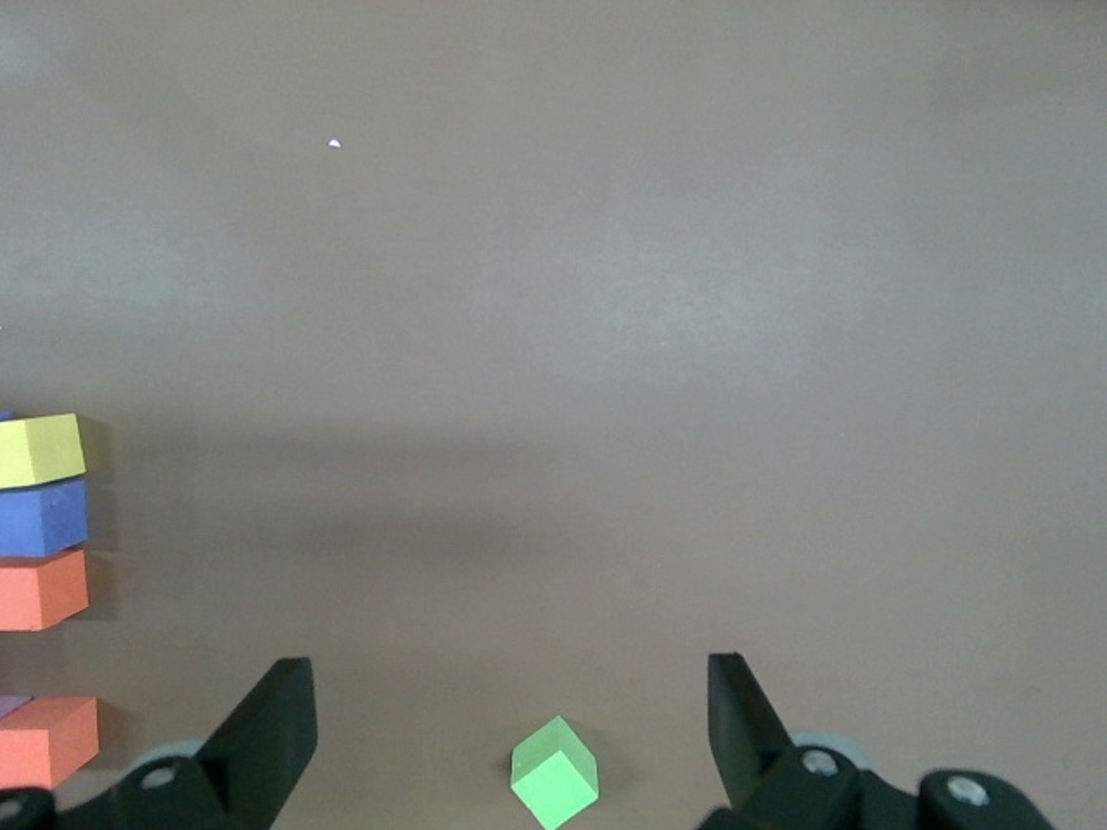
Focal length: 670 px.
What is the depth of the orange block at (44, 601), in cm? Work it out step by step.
Physical size: about 6.4 cm
Edges: (44, 559), (44, 628)
Size in the image = 628 - 559 = 69 px
Depth = focal length * physical size / size in the image = 670 * 6.4 / 69 = 62.1 cm
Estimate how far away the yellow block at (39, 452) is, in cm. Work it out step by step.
Physical size: about 5.8 cm
Edges: (36, 419), (43, 483)
Size in the image = sqrt((43 - 36)^2 + (483 - 419)^2) = 64 px
Depth = focal length * physical size / size in the image = 670 * 5.8 / 64 = 60.7 cm
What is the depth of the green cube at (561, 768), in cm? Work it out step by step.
Physical size: about 7.6 cm
Edges: (522, 800), (586, 749)
Size in the image = sqrt((586 - 522)^2 + (800 - 749)^2) = 82 px
Depth = focal length * physical size / size in the image = 670 * 7.6 / 82 = 62.1 cm
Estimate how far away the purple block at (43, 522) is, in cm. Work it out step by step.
Physical size: about 6.4 cm
Edges: (41, 487), (45, 556)
Size in the image = sqrt((45 - 41)^2 + (556 - 487)^2) = 69 px
Depth = focal length * physical size / size in the image = 670 * 6.4 / 69 = 62.1 cm
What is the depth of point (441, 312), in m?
0.637
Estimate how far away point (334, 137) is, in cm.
62.2
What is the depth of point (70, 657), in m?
0.679
